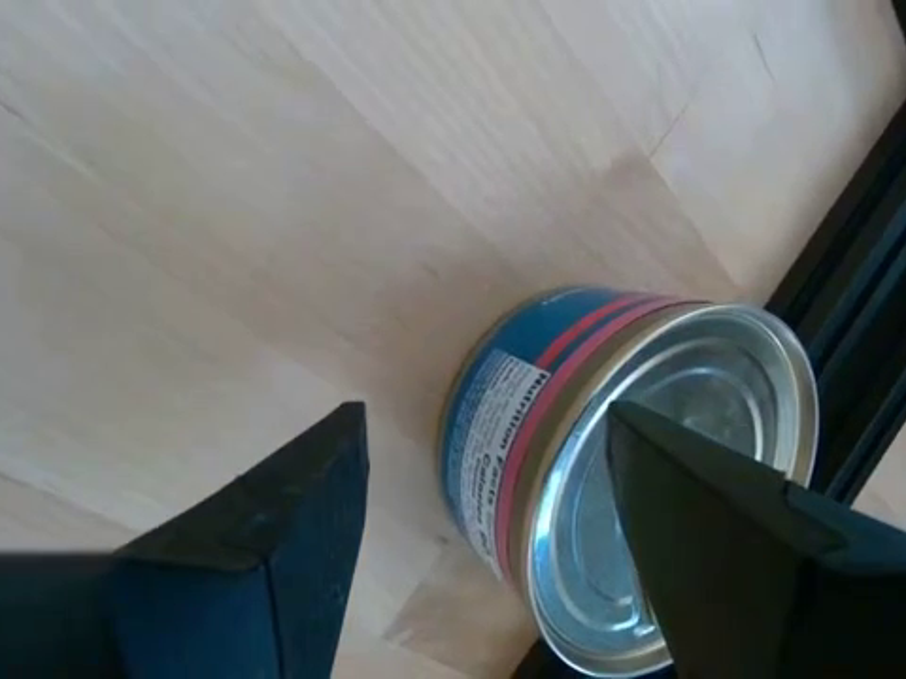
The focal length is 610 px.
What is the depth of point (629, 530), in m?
0.102
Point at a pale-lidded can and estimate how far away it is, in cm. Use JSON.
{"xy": [591, 347], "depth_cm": 12.8}
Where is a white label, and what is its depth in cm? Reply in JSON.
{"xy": [516, 380], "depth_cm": 13.6}
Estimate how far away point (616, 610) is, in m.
0.138
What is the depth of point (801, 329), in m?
0.195
